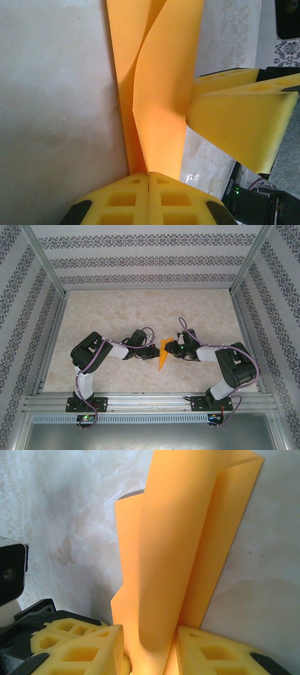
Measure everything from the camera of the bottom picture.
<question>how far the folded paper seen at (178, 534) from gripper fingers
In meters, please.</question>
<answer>Distance is 0.053 meters.</answer>
